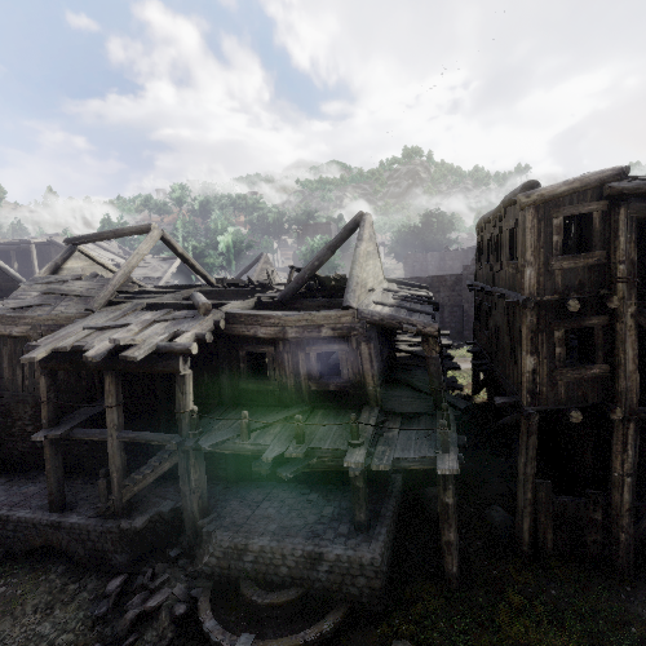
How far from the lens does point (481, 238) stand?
56.3ft

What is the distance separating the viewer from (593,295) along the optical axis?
9874 mm

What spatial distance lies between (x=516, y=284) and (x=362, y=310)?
444cm

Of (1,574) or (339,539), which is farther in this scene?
(1,574)

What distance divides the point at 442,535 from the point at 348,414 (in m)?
4.03

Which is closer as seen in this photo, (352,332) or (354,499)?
(354,499)

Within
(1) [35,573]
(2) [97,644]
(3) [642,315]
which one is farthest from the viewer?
(1) [35,573]

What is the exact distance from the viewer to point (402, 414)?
40.9ft

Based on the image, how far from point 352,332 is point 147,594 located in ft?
28.4

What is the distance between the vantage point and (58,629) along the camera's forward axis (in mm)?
11171

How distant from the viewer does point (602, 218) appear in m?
9.68

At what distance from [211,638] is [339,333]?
790 centimetres

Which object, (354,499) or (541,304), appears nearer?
(541,304)

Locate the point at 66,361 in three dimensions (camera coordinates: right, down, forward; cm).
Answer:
(-735, 108, 1253)

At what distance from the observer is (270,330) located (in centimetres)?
1317

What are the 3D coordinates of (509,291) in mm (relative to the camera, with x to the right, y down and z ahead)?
(5528, -936, 11808)

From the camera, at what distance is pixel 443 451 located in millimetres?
10005

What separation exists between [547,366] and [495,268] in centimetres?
462

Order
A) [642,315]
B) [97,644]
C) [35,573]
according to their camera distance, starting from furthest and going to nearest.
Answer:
[35,573]
[97,644]
[642,315]

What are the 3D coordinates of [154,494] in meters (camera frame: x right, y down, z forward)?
(-5.40, 5.53, 14.05)

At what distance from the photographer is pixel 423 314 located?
46.0ft

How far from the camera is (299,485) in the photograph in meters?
13.7

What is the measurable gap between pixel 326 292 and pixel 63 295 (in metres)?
9.87
